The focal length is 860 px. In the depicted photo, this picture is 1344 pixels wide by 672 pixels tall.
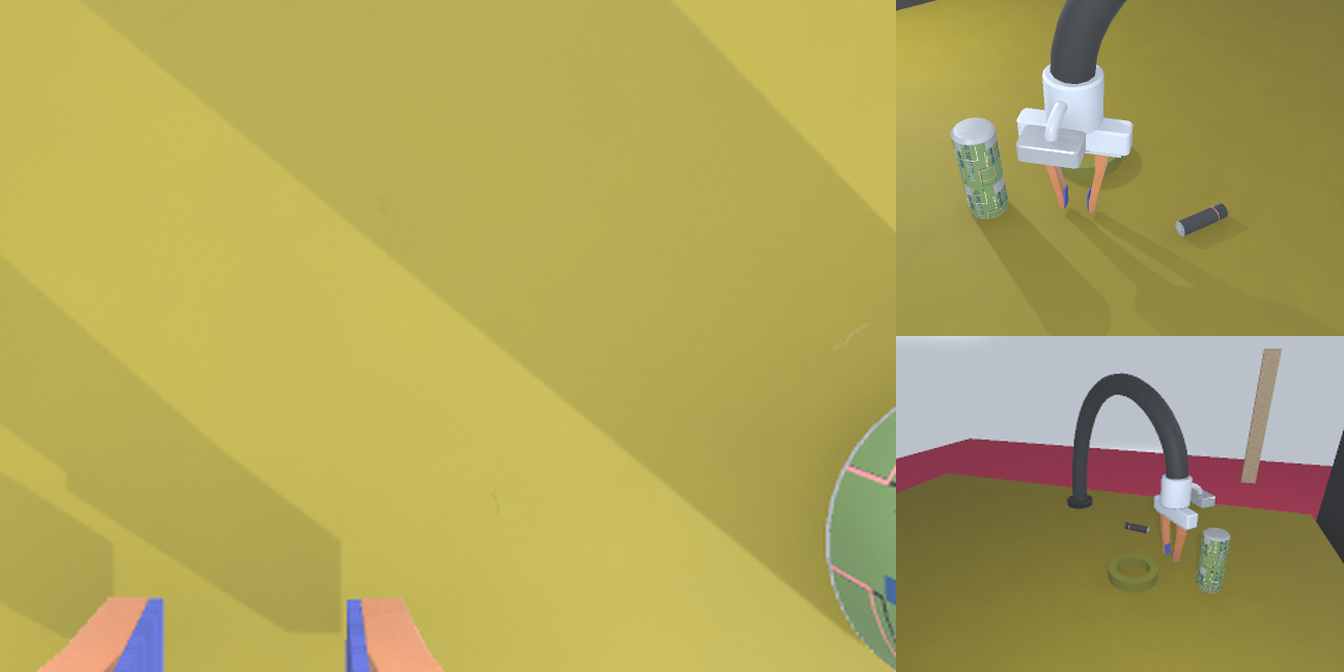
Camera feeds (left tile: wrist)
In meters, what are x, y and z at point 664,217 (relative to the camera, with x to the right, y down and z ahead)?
(0.036, -0.020, 0.153)

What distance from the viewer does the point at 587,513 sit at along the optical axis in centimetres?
15.6

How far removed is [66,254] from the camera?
13.7 cm

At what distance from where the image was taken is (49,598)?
14.1 cm

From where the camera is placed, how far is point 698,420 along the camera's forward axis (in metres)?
0.157

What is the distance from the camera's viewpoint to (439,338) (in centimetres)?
14.9

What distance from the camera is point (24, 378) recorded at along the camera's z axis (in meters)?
0.137

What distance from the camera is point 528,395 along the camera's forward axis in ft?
0.499

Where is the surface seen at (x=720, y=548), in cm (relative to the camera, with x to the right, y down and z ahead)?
(4.5, 3.6, 16.0)

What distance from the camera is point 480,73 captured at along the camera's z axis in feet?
0.478

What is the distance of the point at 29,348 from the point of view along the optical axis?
13.7 cm
